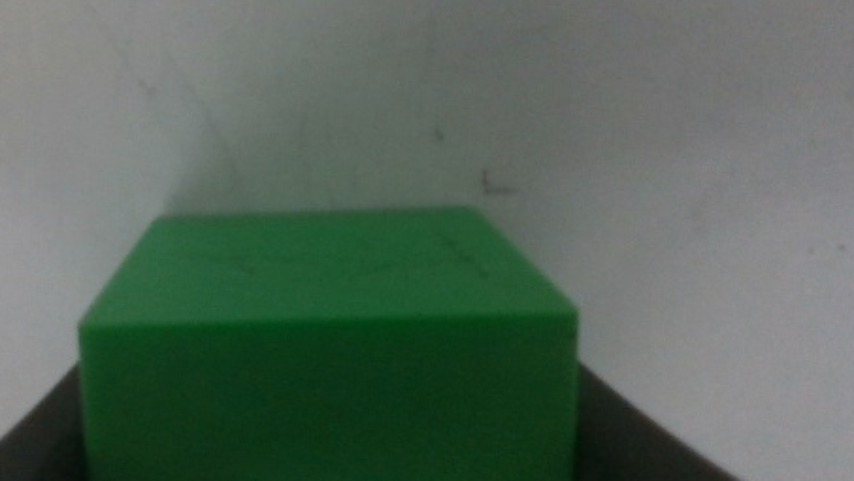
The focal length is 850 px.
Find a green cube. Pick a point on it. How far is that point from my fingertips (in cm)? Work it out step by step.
Where the fingertips would meet: pixel (328, 403), depth ≈ 11.9 cm
Green cube: pixel (327, 353), depth ≈ 9.1 cm
Ahead = object depth − fingertip depth = 9.1 − 11.9 = -2.8 cm
Right of the fingertips ≈ -0.1 cm
Down from the fingertips ≈ -1.2 cm
Total distance = √(ahead² + right² + down²) = √((-2.8)² + (-0.1)² + (-1.2)²) = 3.0 cm
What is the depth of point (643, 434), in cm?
8.9
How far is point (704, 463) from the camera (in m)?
0.084
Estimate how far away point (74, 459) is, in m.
0.092
